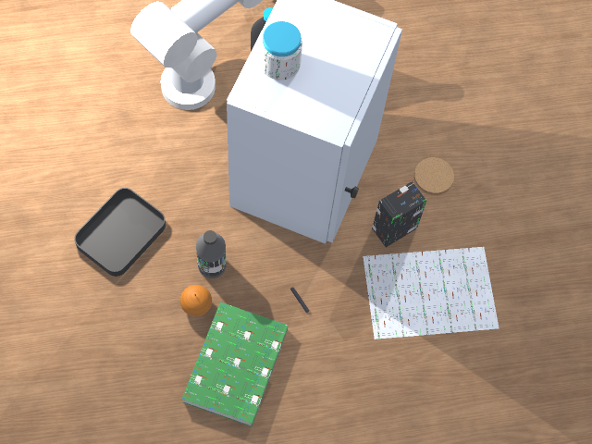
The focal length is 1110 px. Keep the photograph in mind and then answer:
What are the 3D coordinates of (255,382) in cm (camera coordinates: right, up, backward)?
(-9.1, -36.2, -250.6)

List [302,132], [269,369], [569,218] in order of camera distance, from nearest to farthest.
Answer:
1. [302,132]
2. [269,369]
3. [569,218]

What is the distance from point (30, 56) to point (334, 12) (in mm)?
915

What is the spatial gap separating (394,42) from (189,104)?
0.66 meters

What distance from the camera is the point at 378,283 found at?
2652 mm

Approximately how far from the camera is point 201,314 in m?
2.56

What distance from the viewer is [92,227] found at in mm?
2677

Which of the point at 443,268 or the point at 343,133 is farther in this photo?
the point at 443,268

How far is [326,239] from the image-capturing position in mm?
2662

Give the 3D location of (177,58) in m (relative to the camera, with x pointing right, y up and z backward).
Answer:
(-0.274, 0.376, -2.563)

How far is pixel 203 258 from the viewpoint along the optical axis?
2.53 meters

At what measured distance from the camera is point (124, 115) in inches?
110.59

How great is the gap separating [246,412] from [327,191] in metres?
0.53

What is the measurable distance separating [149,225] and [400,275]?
615mm

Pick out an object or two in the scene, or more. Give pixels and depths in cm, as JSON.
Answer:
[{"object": "coaster", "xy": [434, 175], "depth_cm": 277.2}]

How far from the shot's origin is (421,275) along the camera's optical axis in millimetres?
2666

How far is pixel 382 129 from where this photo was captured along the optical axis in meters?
2.82
